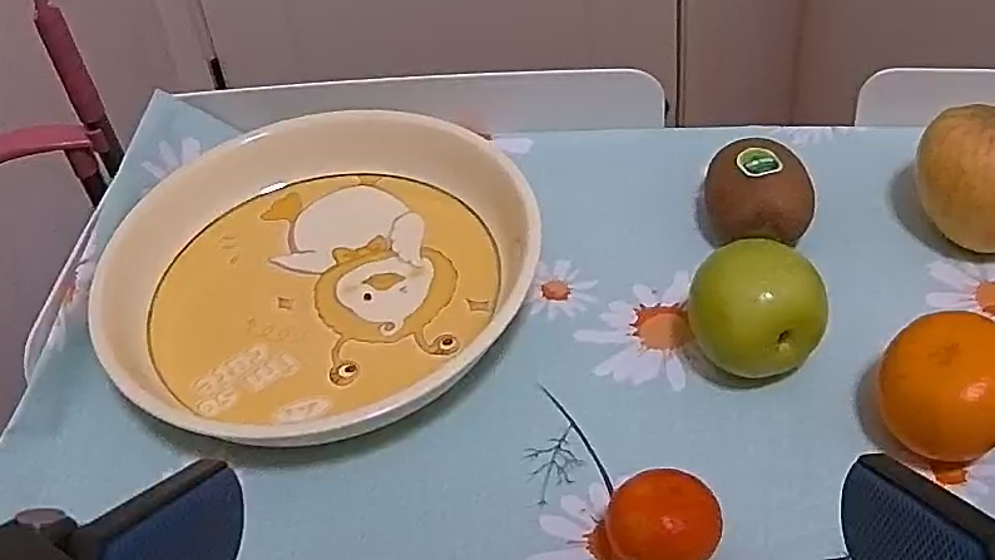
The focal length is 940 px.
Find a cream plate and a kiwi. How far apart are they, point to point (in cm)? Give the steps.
Cream plate: pixel (123, 252), depth ~ 40.8 cm
Kiwi: pixel (758, 189), depth ~ 40.6 cm
Difference in the image plane ~ 29.3 cm
Depth difference = 40.8 - 40.6 = 0.2 cm
Distance = sqrt(difference in the image plane**2 + depth difference**2) = sqrt(29.3**2 + 0.2**2) = 29.3 cm
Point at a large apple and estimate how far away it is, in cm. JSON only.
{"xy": [990, 177], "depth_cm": 37.7}
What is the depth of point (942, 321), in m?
0.33
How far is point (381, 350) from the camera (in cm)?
38.8
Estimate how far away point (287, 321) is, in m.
0.40
